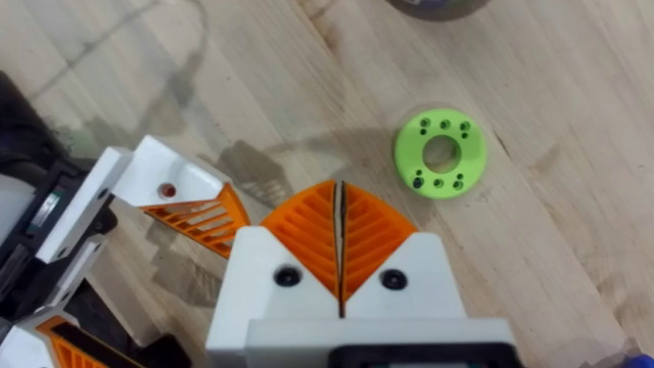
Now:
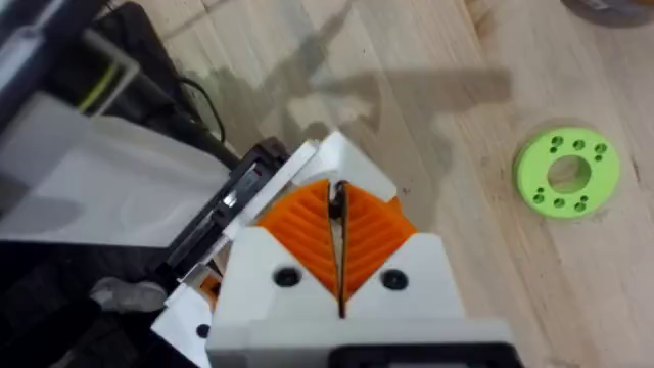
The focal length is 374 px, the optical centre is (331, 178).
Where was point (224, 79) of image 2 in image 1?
[98, 128]
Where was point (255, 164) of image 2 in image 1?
[61, 177]
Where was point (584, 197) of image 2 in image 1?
[459, 175]
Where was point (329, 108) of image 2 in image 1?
[207, 139]
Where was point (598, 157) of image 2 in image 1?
[464, 135]
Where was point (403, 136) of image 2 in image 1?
[283, 152]
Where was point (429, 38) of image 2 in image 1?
[286, 57]
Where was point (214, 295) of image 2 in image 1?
[53, 337]
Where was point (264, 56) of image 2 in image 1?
[133, 100]
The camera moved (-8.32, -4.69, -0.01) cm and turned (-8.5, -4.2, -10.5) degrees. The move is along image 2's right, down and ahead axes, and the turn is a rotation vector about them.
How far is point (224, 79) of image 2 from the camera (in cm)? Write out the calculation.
In image 1: (98, 128)
Lens distortion: small
Corrected for the turn = (98, 128) rotated by (8.5, 4.2, 10.5) degrees = (144, 34)
Disparity in x = 144 - 224 = -80 px
Pixels from centre = 144 - 331 = -187 px
Depth = (focal length * move right - pixels from centre * move ahead) / disparity = (374 * (-8.32) - (-187) * (-0.01)) / (-80) = (-3111.68 - 1.87) / (-80) = -3113.55 / (-80) = 38.9 cm
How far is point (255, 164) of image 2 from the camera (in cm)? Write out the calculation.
In image 1: (61, 177)
Lens distortion: small
Corrected for the turn = (61, 177) rotated by (8.5, 4.2, 10.5) degrees = (105, 77)
Disparity in x = 105 - 255 = -150 px
Pixels from centre = 105 - 331 = -226 px
Depth = (focal length * move right - pixels from centre * move ahead) / disparity = (374 * (-8.32) - (-226) * (-0.01)) / (-150) = (-3111.68 - 2.26) / (-150) = -3113.94 / (-150) = 20.8 cm
